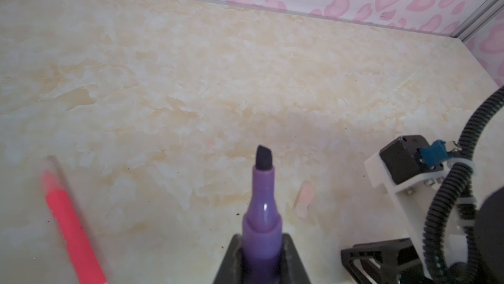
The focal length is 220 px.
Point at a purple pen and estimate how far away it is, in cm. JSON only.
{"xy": [262, 218], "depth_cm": 7.0}
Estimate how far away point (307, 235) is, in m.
0.25
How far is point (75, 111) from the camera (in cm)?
25.8
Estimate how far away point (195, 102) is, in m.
0.30
